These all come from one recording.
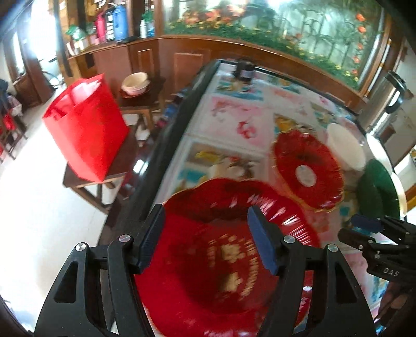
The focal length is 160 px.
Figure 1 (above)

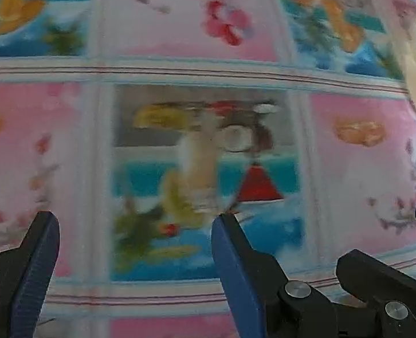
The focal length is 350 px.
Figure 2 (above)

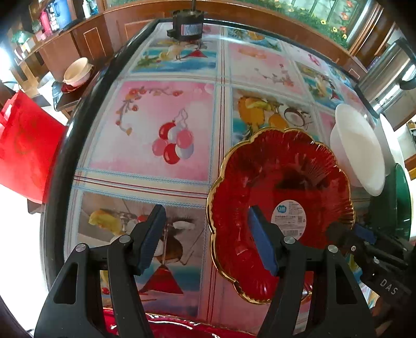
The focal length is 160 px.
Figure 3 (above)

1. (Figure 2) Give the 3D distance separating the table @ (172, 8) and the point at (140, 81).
It comes to 73 millimetres.
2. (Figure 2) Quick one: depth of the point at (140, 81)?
Around 229 millimetres.
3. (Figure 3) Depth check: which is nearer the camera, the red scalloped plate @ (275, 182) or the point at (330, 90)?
Pretty sure it's the red scalloped plate @ (275, 182).
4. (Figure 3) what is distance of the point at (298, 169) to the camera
148 millimetres from the camera.
